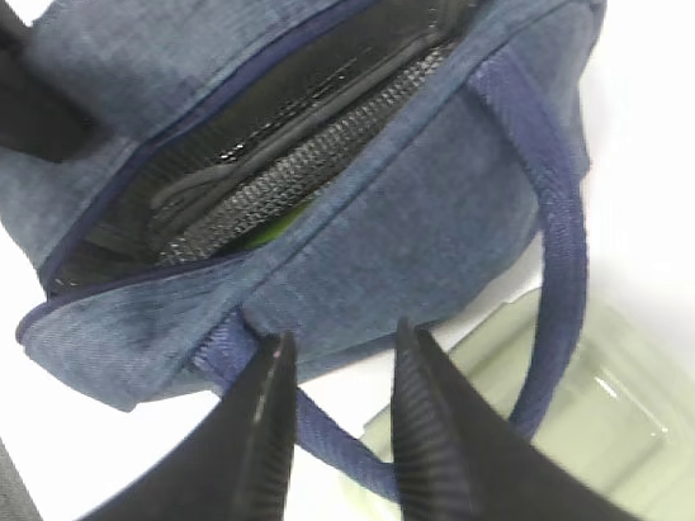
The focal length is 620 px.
Prompt: How far off is the surface at x=280, y=118 from whoever took this picture? (in inches) Roughly is fine. Tell me briefly.
Response: The surface at x=280, y=118 sits about 14 inches away.

Prompt: Along the viewing direction, how far away is the surface at x=573, y=417? (in inches) Roughly is fine. Tell me briefly.
Response: About 10 inches from the camera.

Prompt: How much more remote from the camera is the surface at x=164, y=3 than the surface at x=509, y=498? (in inches) Roughly is fine. Tell me briefly.
Response: By about 5 inches.

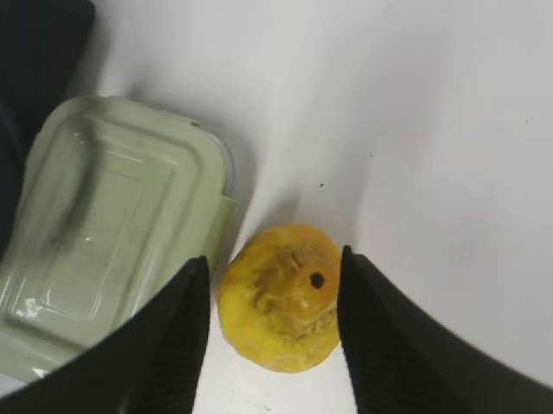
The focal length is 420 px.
Prompt: How far off is the lunch box at x=112, y=234 from whoever took this picture? (in inches) Roughly is fine. Tell me briefly.
Response: The lunch box at x=112, y=234 sits about 8 inches away.

Prompt: Along the viewing direction, how far away is the pear at x=280, y=297? (in inches) Roughly is fine. Tell me briefly.
Response: About 7 inches from the camera.

Prompt: How much more remote from the camera is the surface at x=343, y=124 than the surface at x=211, y=201? (in inches) Roughly is fine. Tell me briefly.
Response: By about 2 inches.

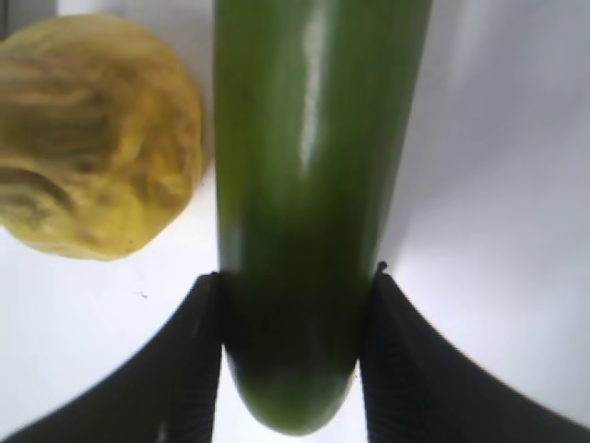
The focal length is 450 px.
Prompt: How far off is the cucumber at x=310, y=185 from whoever took this picture? (in inches) Roughly is fine. Tell me briefly.
Response: The cucumber at x=310, y=185 sits about 3 inches away.

Prompt: Along the viewing direction, how far away is the surface at x=525, y=180? (in inches) Roughly is fine. Tell me briefly.
Response: About 5 inches from the camera.

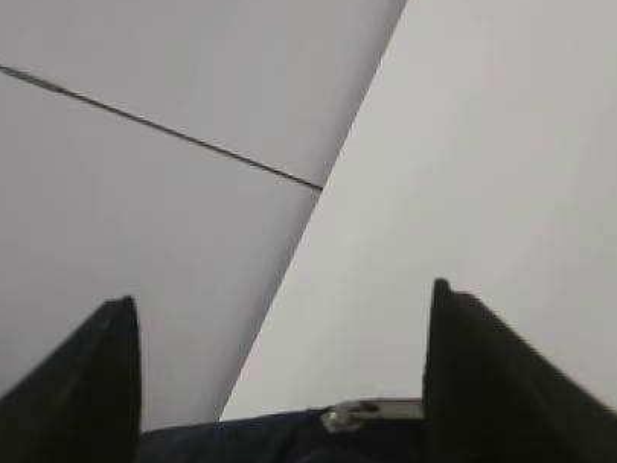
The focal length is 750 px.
Prompt: How far off is the surface at x=64, y=363 from whoever took this picture? (in inches) Roughly is fine. Tell me briefly.
Response: The surface at x=64, y=363 sits about 4 inches away.

Prompt: Along the viewing direction, how far away is the surface at x=479, y=250? (in inches) Roughly is fine. Tell me briefly.
Response: About 15 inches from the camera.

